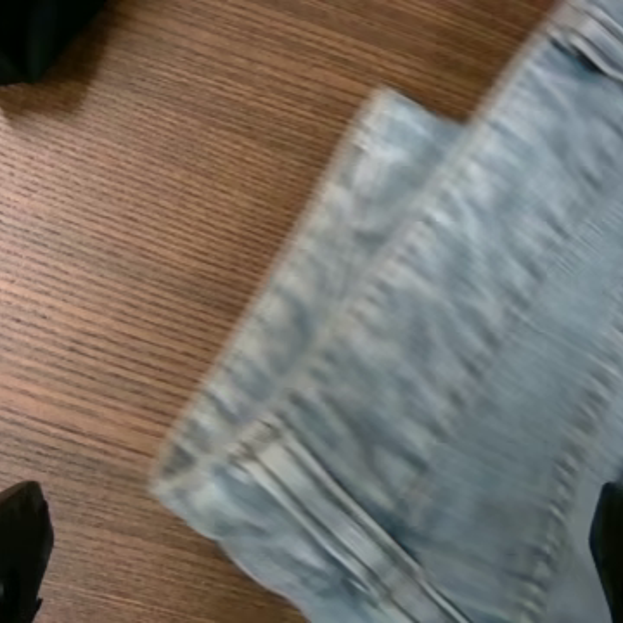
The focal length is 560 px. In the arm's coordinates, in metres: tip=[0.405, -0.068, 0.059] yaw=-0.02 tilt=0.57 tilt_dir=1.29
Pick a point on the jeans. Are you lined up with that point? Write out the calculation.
Jeans: at (561, 314)
Going straight down, the gripper lands at: (282, 450)
Error right in the picture ≈ 0.090 m
Error up in the picture ≈ 0.043 m
Picture right, in the arm's axes = (cos(yaw), sin(yaw)) = (cos(-0.02), sin(-0.02)) = (1.000, -0.020)
Picture up, in the arm's axes = (-sin(yaw), cos(yaw)) = (0.020, 1.000)
Move = error right × picture right + error up × picture up = 0.090 × (1.000, -0.020) + 0.043 × (0.020, 1.000) = (0.091, 0.041) m
New position = tip + move = (0.405, -0.068) + (0.091, 0.041) = (0.496, -0.027) m
Length of the move = √(0.091² + 0.041²) = 0.100 m
Lined up (within 0.02 m)? 0.100 ≥ 0.02, so no
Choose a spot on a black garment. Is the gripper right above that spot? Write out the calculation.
Black garment: at (0, 40)
Going straight down, the gripper lands at: (282, 450)
Error right in the picture ≈ -0.075 m
Error up in the picture ≈ 0.105 m
Picture right, in the arm's axes = (cos(yaw), sin(yaw)) = (cos(-0.02), sin(-0.02)) = (1.000, -0.020)
Picture up, in the arm's axes = (-sin(yaw), cos(yaw)) = (0.020, 1.000)
Move = error right × picture right + error up × picture up = -0.075 × (1.000, -0.020) + 0.105 × (0.020, 1.000) = (-0.073, 0.106) m
New position = tip + move = (0.405, -0.068) + (-0.073, 0.106) = (0.332, 0.038) m
Length of the move = √((-0.073)² + 0.106²) = 0.129 m
Lined up (within 0.02 m)? 0.129 ≥ 0.02, so no
